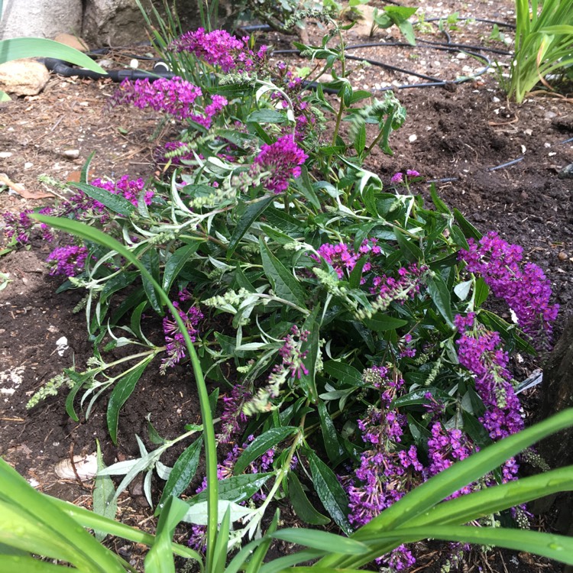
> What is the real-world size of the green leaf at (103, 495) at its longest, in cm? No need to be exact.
10 centimetres
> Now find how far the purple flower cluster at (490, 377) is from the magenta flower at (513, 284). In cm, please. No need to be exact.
11 centimetres
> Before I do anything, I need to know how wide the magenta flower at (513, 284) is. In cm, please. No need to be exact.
5 centimetres
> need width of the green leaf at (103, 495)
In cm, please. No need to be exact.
2 centimetres
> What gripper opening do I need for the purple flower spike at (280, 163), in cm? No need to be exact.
4 centimetres
